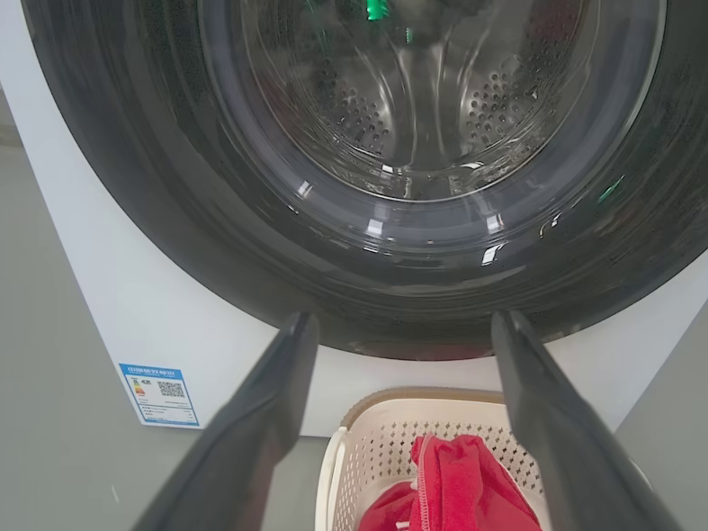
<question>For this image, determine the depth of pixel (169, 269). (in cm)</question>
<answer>41.5 cm.</answer>
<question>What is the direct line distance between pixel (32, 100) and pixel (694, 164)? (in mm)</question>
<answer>476 mm.</answer>
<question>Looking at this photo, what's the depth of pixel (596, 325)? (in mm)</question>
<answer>384 mm.</answer>
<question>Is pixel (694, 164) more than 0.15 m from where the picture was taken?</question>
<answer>Yes.</answer>
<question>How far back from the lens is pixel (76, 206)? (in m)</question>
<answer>0.379 m.</answer>
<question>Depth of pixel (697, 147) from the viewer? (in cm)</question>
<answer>28.7 cm.</answer>
